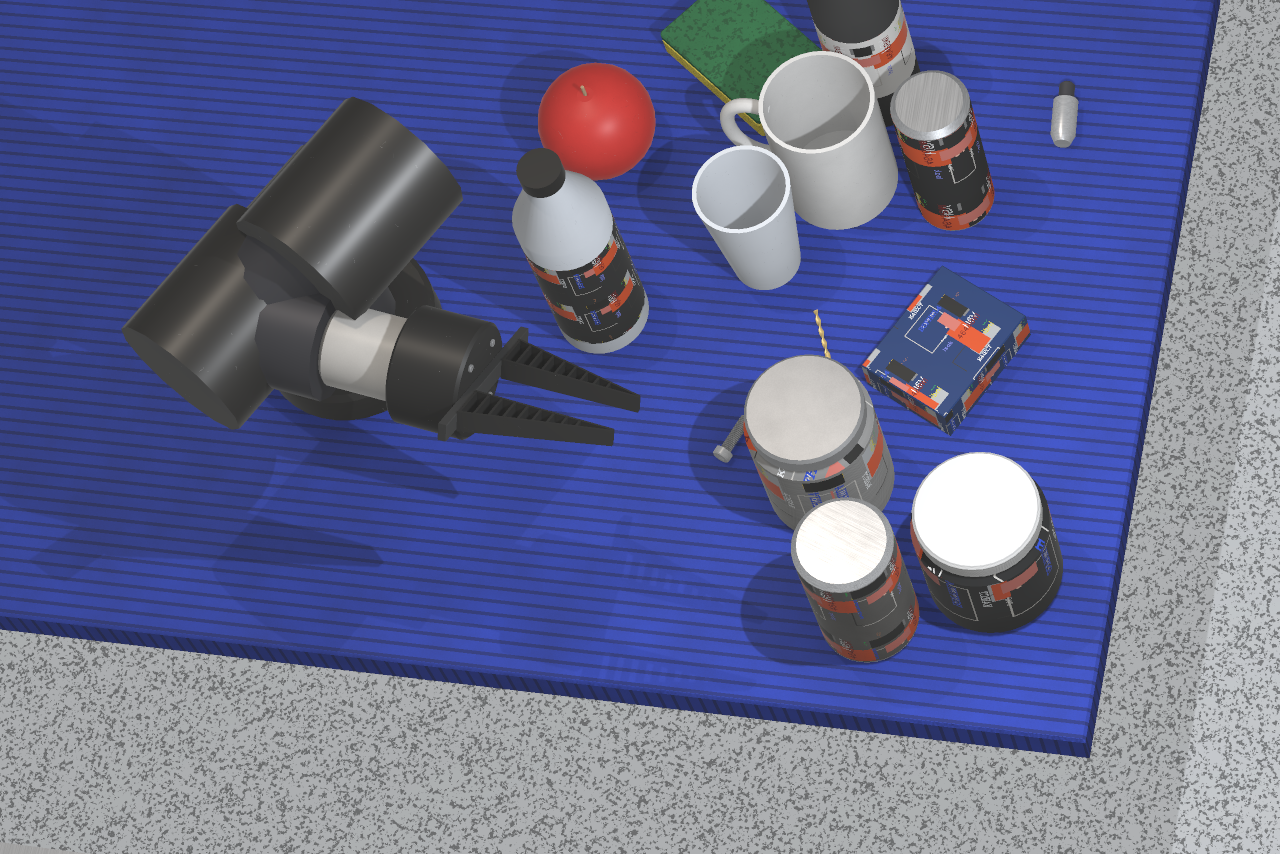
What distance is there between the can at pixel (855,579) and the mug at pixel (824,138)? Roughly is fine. The distance is about 0.4 metres.
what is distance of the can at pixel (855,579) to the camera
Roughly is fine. Somewhere near 2.8 metres.
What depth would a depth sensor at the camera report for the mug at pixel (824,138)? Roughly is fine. 3.1 metres, roughly.
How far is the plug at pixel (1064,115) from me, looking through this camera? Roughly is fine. I'd say 3.1 metres.
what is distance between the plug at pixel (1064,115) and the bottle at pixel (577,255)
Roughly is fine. Around 0.4 metres, point to point.
